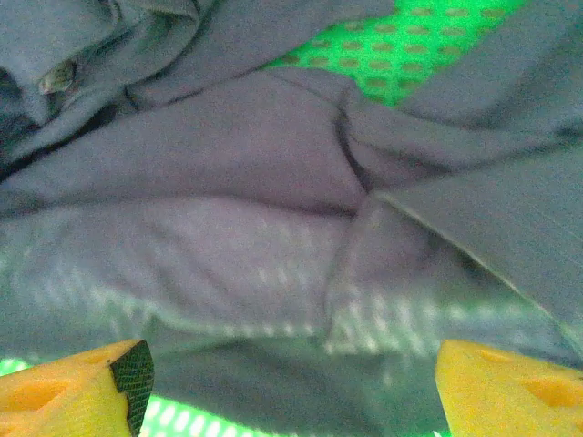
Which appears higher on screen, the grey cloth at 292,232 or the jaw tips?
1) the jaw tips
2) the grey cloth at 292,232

2) the grey cloth at 292,232

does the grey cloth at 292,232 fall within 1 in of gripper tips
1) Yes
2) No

2) No

